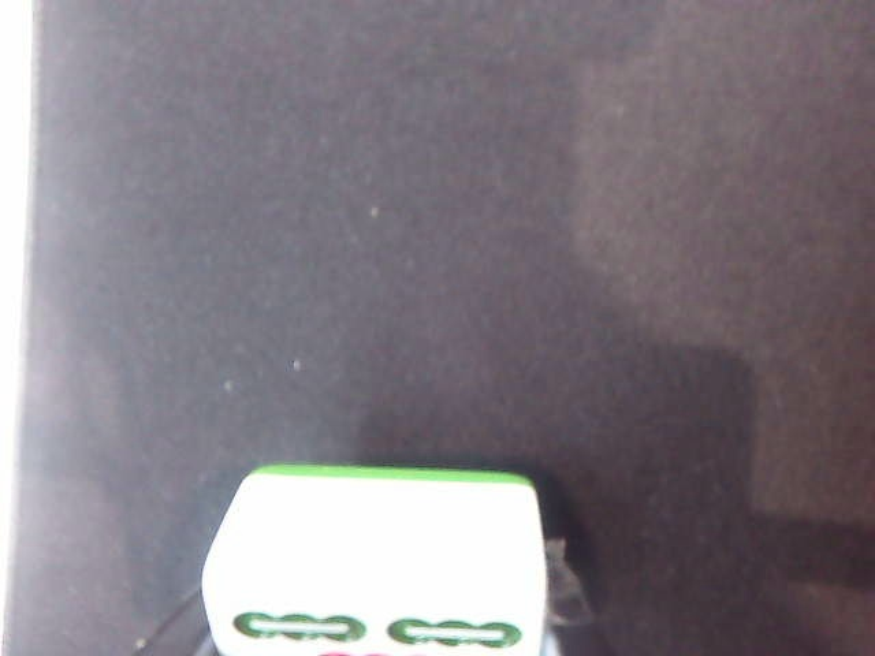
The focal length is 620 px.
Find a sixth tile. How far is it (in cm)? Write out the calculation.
Position in the image: (376, 554)
Edges: (207, 560), (544, 560)
Size in the image = 544 - 207 = 337 px
Physical size: about 4.4 cm
Depth = focal length * physical size / size in the image = 620 * 4.4 / 337 = 8.1 cm
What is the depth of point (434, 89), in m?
0.107
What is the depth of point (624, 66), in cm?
10.1
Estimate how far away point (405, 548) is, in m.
0.082
